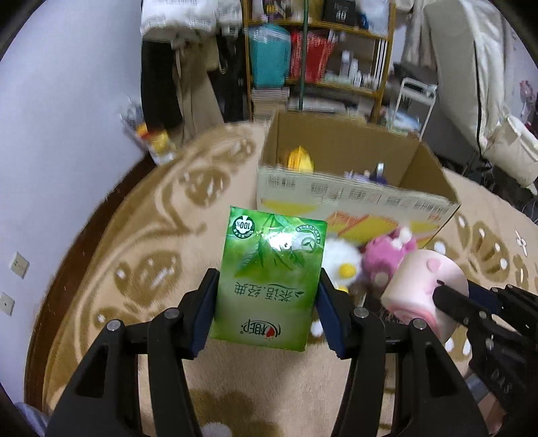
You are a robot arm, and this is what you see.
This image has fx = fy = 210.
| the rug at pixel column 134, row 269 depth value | 24.6 centimeters |
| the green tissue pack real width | 4.9 centimeters |
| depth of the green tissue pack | 9.8 centimeters |
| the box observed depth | 18.3 centimeters |
